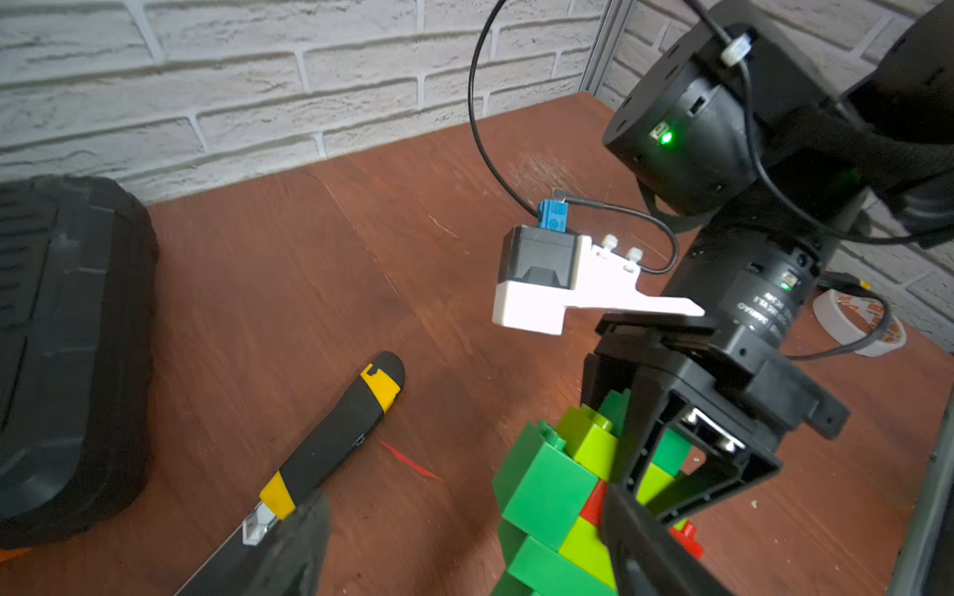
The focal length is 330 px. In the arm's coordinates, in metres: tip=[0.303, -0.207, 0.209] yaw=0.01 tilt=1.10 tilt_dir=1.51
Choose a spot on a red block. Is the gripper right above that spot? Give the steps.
Red block: at (591, 514)
Where the gripper would land: (433, 538)
Error right in the image ~ 0.070 m
Error up in the image ~ 0.003 m
Image right, in the arm's axes = (cos(yaw), sin(yaw)) = (cos(0.01), sin(0.01)) = (1.000, 0.010)
Image up, in the arm's axes = (-sin(yaw), cos(yaw)) = (-0.010, 1.000)
Move = error right * image right + error up * image up = 0.070 * (1.000, 0.010) + 0.003 * (-0.010, 1.000) = (0.070, 0.004) m
Goal = tip + move = (0.303, -0.207) + (0.070, 0.004) = (0.373, -0.203) m
Distance to move = sqrt(0.070**2 + 0.004**2) = 0.070 m
Lined up (within 0.02 m)? 0.070 >= 0.02, so no
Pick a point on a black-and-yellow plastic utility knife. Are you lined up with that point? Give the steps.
Black-and-yellow plastic utility knife: at (339, 433)
Where the gripper would land: (433, 538)
Error right in the image ~ -0.080 m
Error up in the image ~ 0.066 m
Image right, in the arm's axes = (cos(yaw), sin(yaw)) = (cos(0.01), sin(0.01)) = (1.000, 0.010)
Image up, in the arm's axes = (-sin(yaw), cos(yaw)) = (-0.010, 1.000)
Move = error right * image right + error up * image up = -0.080 * (1.000, 0.010) + 0.066 * (-0.010, 1.000) = (-0.081, 0.065) m
Goal = tip + move = (0.303, -0.207) + (-0.081, 0.065) = (0.222, -0.142) m
Distance to move = sqrt((-0.081)**2 + 0.065**2) = 0.104 m
Lined up (within 0.02 m)? 0.104 >= 0.02, so no
